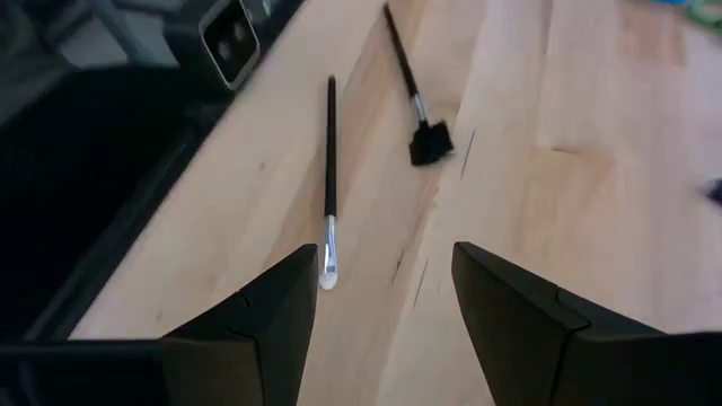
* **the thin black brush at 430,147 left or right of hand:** right
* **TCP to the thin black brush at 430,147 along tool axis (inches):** 4.2
